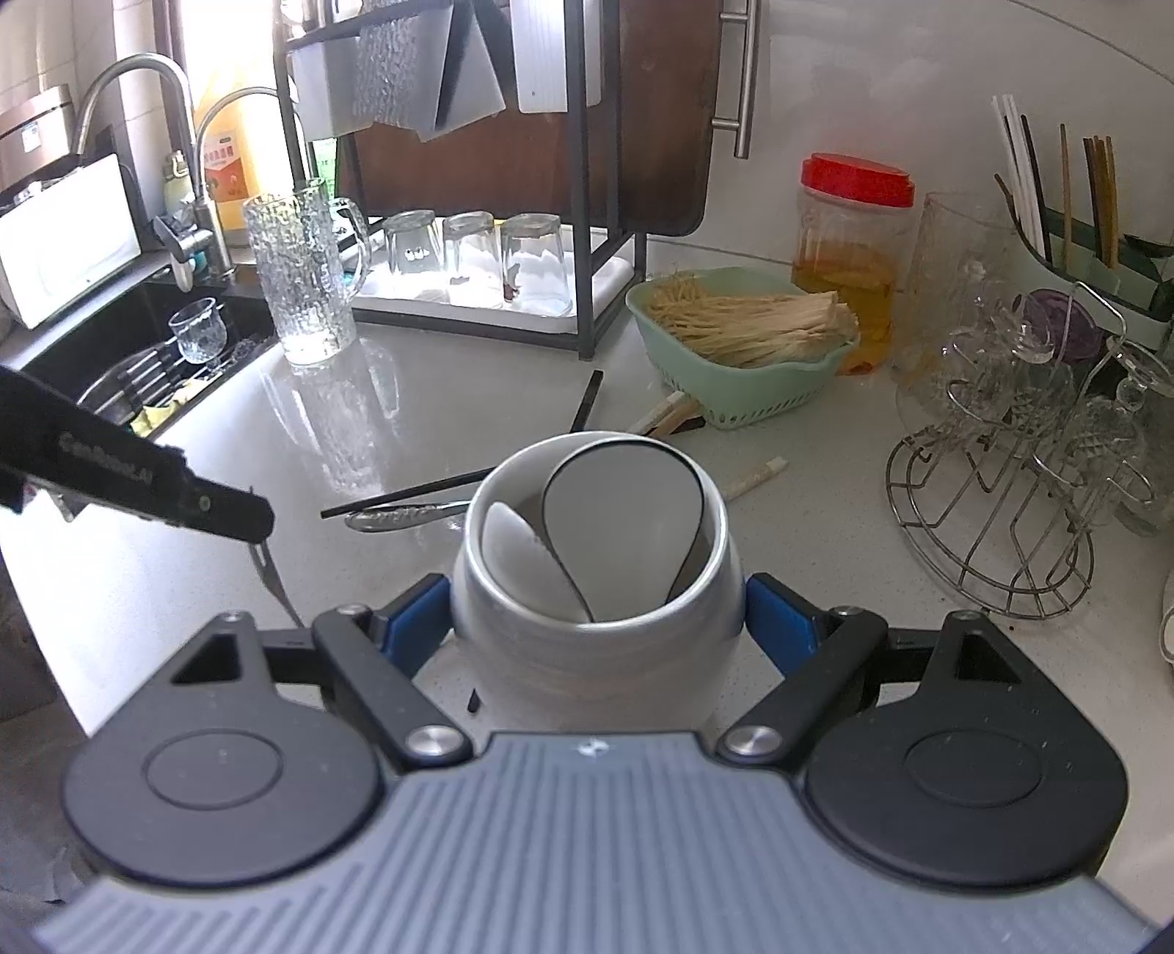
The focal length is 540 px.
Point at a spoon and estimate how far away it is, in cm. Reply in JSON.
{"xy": [519, 561], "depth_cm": 10.8}
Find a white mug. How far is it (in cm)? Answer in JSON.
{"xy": [654, 671], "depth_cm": 10.4}
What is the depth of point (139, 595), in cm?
24.9
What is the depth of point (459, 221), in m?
0.457
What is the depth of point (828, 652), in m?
0.076
